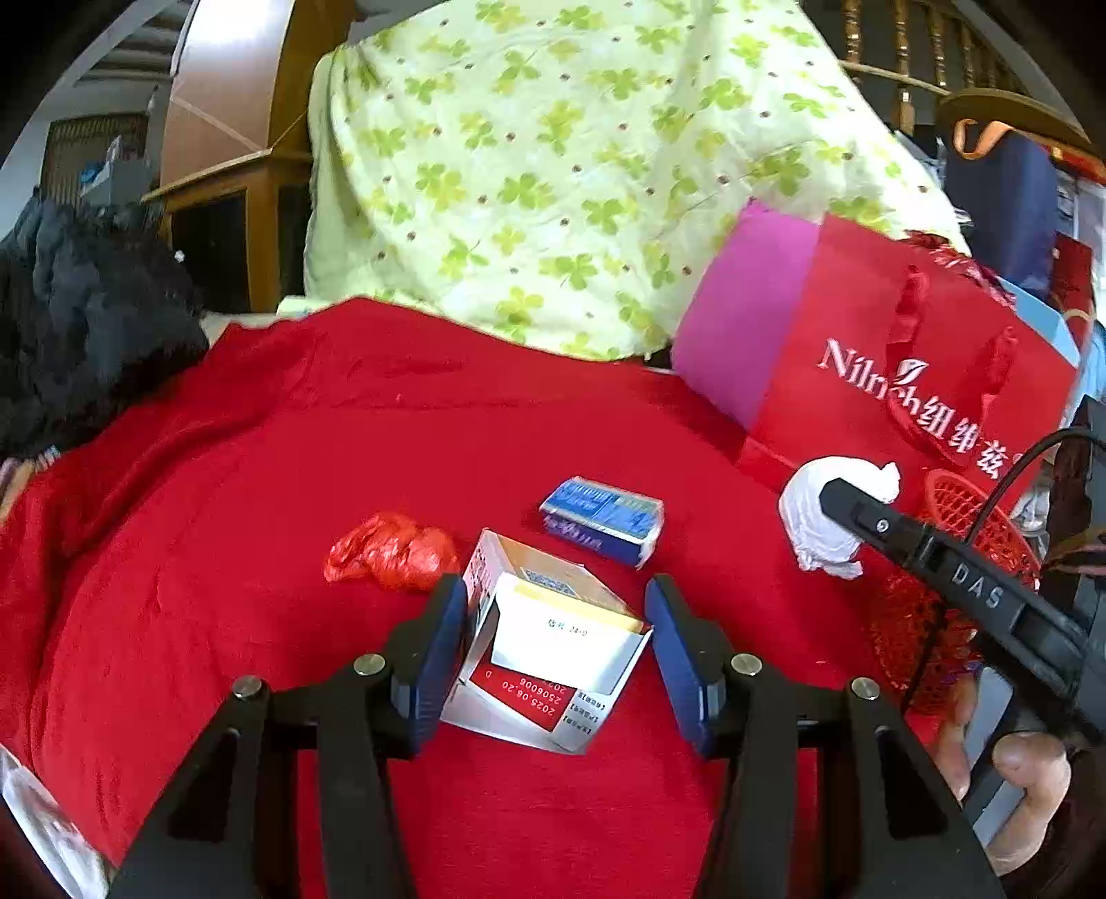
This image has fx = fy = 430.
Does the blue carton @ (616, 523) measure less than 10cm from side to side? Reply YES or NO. YES
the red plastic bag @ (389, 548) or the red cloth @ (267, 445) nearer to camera the red plastic bag
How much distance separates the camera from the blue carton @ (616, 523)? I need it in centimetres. 32.1cm
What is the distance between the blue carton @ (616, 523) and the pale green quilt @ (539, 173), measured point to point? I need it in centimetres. 87.4cm
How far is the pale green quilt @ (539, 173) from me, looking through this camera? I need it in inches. 31.3in
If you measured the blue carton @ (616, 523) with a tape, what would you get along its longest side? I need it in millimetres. 94mm
